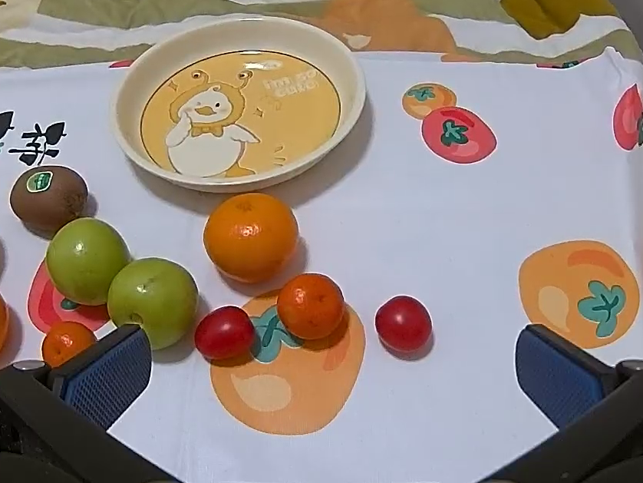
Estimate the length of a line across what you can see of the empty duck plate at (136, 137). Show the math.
Actual size: about 19.9 cm
Opposite edges: (115, 121), (366, 90)
Size in pixels = sqrt((366 - 115)^2 + (121 - 90)^2) = 253 px
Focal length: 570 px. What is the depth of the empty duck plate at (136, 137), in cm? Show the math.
Depth = focal length * actual size / size in pixels = 570 * 19.9 / 253 = 44.8 cm
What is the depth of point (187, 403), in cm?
31.5
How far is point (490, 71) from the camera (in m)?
0.507
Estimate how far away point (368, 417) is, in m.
0.310
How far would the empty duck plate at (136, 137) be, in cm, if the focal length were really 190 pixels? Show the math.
Depth = focal length * actual size / size in pixels = 190 * 19.9 / 253 = 14.9 cm
